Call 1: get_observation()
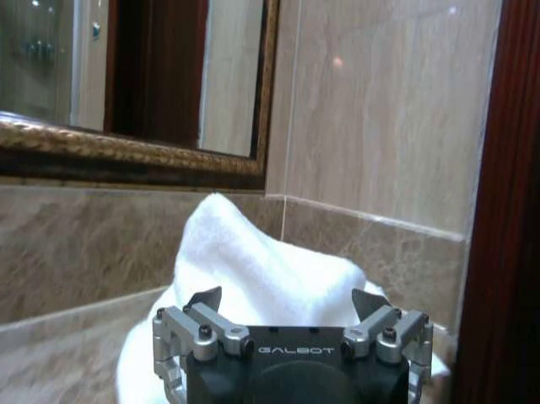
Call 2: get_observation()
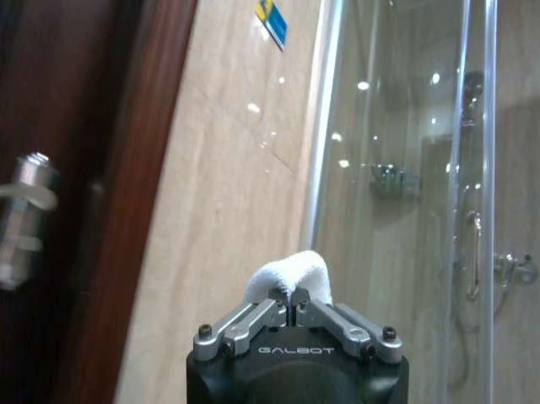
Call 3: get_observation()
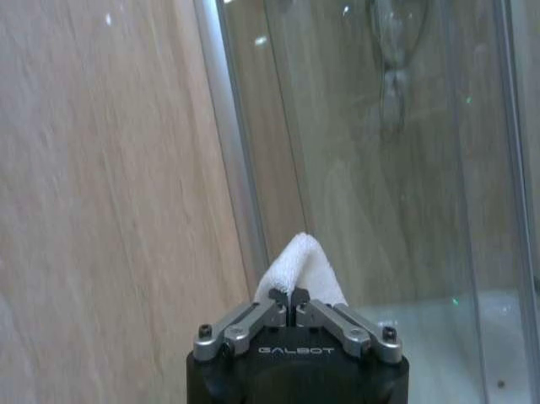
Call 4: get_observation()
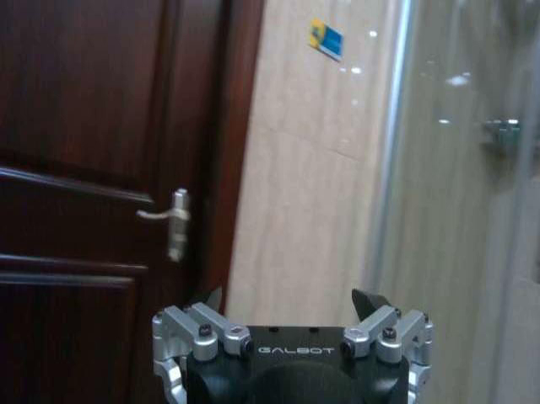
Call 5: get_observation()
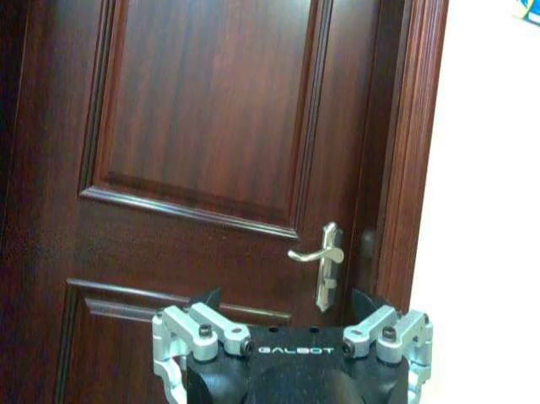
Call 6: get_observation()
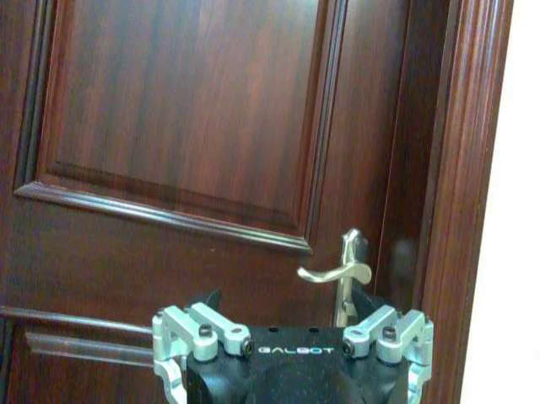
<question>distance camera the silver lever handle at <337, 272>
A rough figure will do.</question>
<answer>around 16 in</answer>
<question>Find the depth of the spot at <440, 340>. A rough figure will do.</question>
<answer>around 14 in</answer>
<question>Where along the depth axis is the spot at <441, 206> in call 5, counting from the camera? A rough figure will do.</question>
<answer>around 21 in</answer>
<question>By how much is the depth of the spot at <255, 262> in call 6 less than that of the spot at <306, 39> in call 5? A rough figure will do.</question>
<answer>6 in</answer>
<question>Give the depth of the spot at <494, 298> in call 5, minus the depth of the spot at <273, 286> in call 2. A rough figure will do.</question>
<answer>14 in</answer>
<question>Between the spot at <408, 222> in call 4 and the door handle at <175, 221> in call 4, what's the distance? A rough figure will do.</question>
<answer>around 30 in</answer>
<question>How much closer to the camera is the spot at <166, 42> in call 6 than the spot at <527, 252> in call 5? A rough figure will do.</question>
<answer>6 in</answer>
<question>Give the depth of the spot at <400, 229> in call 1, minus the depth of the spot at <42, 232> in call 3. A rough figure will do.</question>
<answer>11 in</answer>
